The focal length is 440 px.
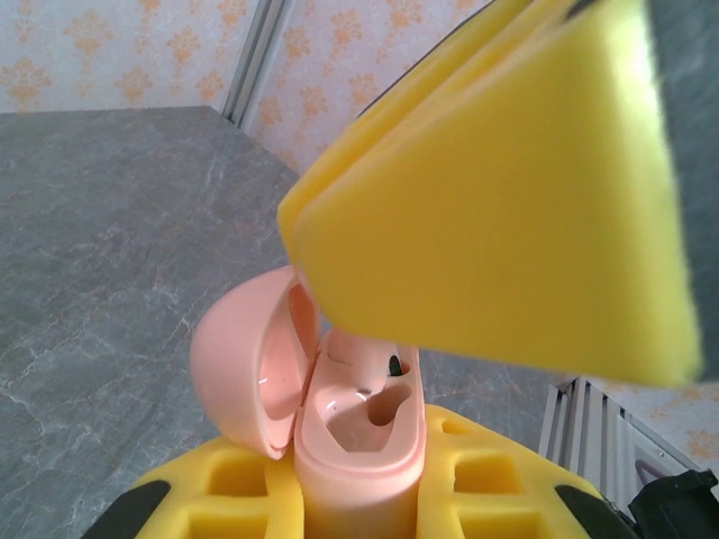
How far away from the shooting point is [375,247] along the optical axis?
0.159ft

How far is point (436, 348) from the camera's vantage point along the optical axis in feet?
0.163

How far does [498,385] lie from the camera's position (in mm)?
556

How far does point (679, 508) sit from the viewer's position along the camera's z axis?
328 mm

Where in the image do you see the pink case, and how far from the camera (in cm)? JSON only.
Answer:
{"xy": [360, 444], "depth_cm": 7.3}

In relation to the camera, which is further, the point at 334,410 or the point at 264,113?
the point at 264,113

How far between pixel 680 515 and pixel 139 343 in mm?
439

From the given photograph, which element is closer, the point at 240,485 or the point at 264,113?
the point at 240,485

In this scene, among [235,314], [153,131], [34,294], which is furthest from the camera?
[153,131]

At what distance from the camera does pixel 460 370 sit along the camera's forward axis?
54.3 centimetres

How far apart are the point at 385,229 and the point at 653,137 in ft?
0.080

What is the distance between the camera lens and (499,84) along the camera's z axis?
3.7 centimetres

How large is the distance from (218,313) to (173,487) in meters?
0.025

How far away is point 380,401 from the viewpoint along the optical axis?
0.259 feet

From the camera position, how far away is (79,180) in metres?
0.475

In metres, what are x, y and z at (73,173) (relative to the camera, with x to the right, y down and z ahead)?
(-0.306, -0.106, 0.478)

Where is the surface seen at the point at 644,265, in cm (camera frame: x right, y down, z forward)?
(2.4, 0.0, 3.7)

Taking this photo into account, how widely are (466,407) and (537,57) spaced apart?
50.5 centimetres
